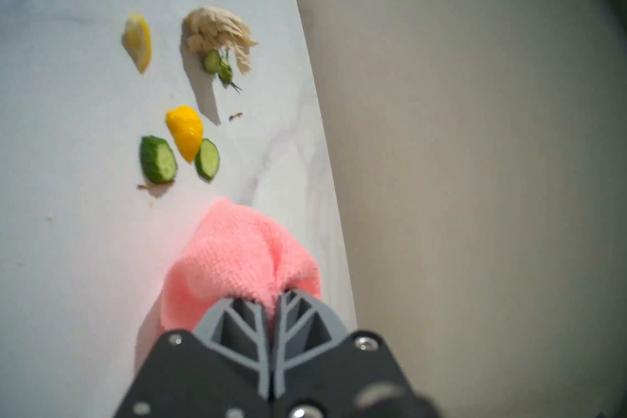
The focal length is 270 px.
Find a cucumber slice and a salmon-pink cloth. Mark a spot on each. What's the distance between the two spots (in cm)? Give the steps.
Cucumber slice: pixel (159, 164), depth ~ 14.9 cm
Salmon-pink cloth: pixel (240, 254), depth ~ 10.8 cm
Offset in the image plane ~ 6.8 cm
Depth offset = 14.9 - 10.8 = 4.1 cm
Straight-line distance = sqrt(offset in the image plane**2 + depth offset**2) = sqrt(6.8**2 + 4.1**2) = 7.9 cm
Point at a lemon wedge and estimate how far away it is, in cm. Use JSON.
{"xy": [137, 34], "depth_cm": 14.8}
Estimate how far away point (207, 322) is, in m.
0.08
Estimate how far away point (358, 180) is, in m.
0.91
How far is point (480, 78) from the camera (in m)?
0.73
